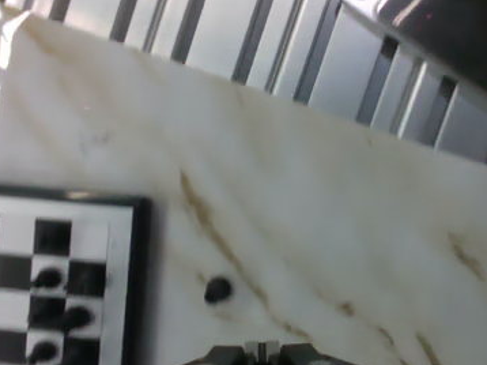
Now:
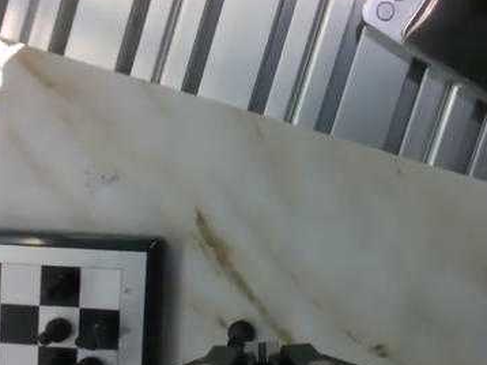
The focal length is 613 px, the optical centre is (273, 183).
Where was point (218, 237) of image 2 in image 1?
[200, 198]
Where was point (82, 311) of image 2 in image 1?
[71, 262]
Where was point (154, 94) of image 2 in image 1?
[146, 63]
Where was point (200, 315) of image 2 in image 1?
[181, 270]
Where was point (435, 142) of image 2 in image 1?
[405, 115]
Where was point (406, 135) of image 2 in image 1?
[377, 107]
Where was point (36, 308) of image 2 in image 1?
[29, 259]
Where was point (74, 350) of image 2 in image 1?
[62, 300]
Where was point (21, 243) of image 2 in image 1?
[17, 196]
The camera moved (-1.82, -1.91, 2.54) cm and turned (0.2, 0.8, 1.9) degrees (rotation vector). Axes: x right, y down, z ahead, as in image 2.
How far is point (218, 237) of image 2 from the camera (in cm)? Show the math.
Same point in image 1: (200, 198)
Lens distortion: small
Corrected for the turn = (200, 198) rotated by (-0.2, -0.8, -1.9) degrees = (192, 203)
Parallax in y = 203 - 237 = -34 px
Pixels from centre = 203 - 183 = 20 px
Depth = (focal length * move down - pixels from centre * move ahead) / parallax = (613 * (-1.91) - 20 * 2.54) / (-34) = (-1170.83 - 50.8) / (-34) = -1221.63 / (-34) = 35.9 cm
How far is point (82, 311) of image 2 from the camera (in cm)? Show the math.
Same point in image 1: (71, 262)
Lens distortion: small
Corrected for the turn = (71, 262) rotated by (-0.2, -0.8, -1.9) degrees = (64, 271)
Parallax in y = 271 - 311 = -40 px
Pixels from centre = 271 - 183 = 88 px
Depth = (focal length * move down - pixels from centre * move ahead) / parallax = (613 * (-1.91) - 88 * 2.54) / (-40) = (-1170.83 - 223.52) / (-40) = -1394.35 / (-40) = 34.9 cm
